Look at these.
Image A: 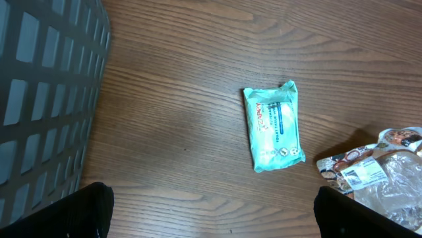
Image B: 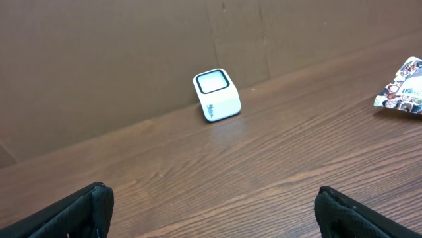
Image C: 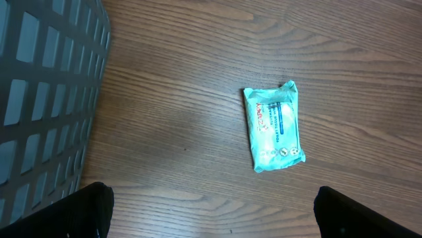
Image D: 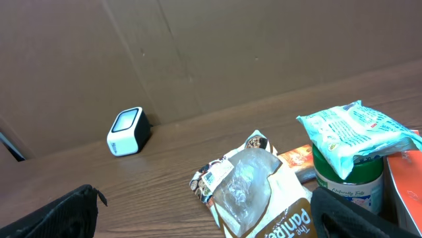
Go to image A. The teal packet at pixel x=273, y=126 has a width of 2.8 inches.
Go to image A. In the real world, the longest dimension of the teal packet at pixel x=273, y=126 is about 4.8 inches.
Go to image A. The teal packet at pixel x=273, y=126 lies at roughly 12.1 inches from the camera.
